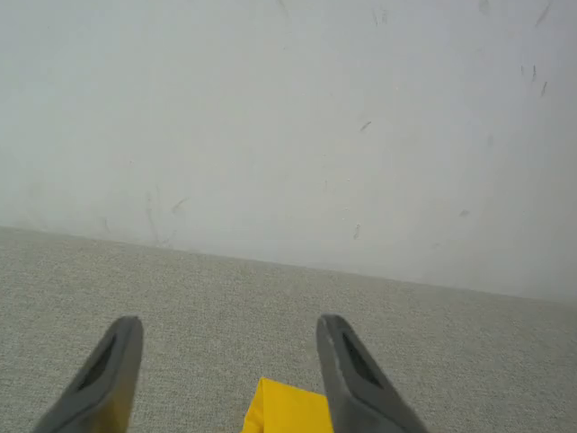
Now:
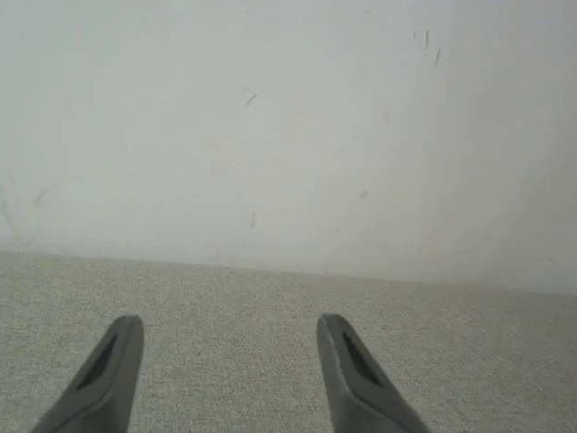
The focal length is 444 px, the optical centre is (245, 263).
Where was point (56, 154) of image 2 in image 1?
[195, 169]
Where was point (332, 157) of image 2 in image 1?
[435, 179]
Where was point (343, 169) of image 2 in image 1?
[446, 190]
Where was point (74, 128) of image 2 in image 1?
[212, 148]
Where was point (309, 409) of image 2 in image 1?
[418, 386]
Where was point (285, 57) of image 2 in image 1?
[399, 90]
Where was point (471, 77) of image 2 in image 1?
[576, 108]
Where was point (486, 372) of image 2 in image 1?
out of view
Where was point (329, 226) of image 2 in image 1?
[428, 242]
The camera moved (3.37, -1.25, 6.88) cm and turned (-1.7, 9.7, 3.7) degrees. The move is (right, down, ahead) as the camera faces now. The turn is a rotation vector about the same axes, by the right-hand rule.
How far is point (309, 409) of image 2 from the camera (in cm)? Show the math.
Same point in image 1: (418, 386)
Lens distortion: small
Without the rotation = (418, 386) rotated by (1.7, -9.7, -3.7) degrees = (342, 358)
Shift in y = 358 - 409 = -51 px
Pixels from centre = 358 - 263 = 95 px
Depth = (focal length · move down - pixels from centre · move ahead) / shift = (444 · (-1.25) - 95 · 6.88) / (-51) = (-555 - 653.6) / (-51) = -1208.6 / (-51) = 23.7 cm
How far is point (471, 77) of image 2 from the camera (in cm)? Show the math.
Same point in image 1: (576, 108)
Lens distortion: too large to triangulate
Depth ≈ 45.7 cm
